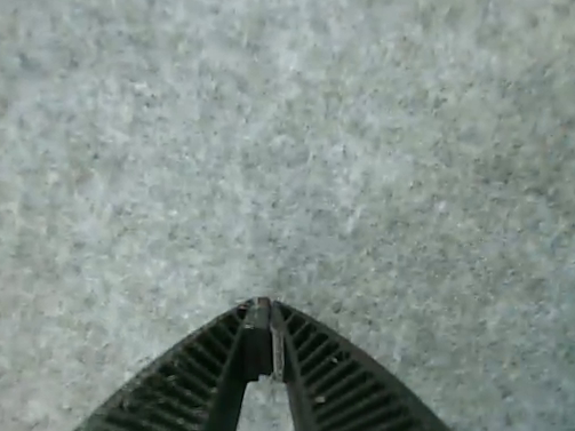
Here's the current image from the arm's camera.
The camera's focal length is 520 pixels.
Q: Could you tell me how far apart point <160, 90> and point <253, 240> really are?
A: It's about 4.1 centimetres.
Q: the depth at point <76, 249>?
A: The camera is 12.3 centimetres from point <76, 249>.
Q: How far does the camera sit from point <108, 368>?
A: 12.6 centimetres from the camera.
Q: How far does the camera sit from point <174, 17>?
A: It's roughly 11.9 centimetres from the lens.
Q: What distance separates point <521, 233> from point <108, 368>?
A: ~10.6 centimetres
Q: From the camera, how far is point <525, 125>?
A: Somewhere near 12.5 centimetres.
Q: Estimate the distance between the camera and point <521, 233>.
A: It's 12.8 centimetres away.
Q: In three-dimensional space, how far apart are point <174, 17> and point <525, 125>?
A: ~8.6 centimetres
